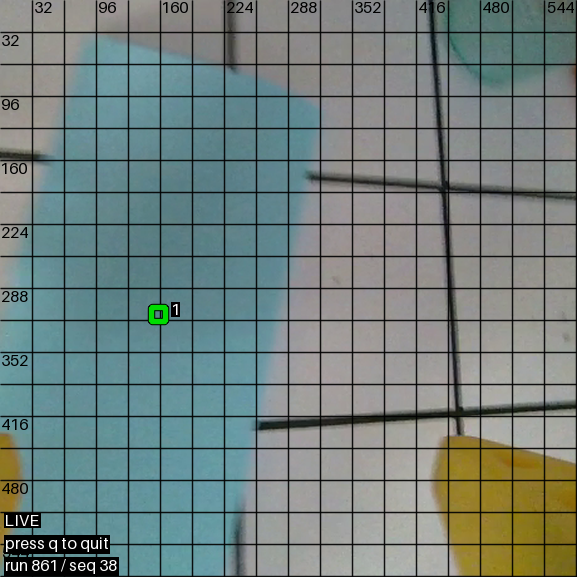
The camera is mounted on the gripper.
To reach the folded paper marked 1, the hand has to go left.
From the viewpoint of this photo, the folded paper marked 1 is nineteen centimetres away.
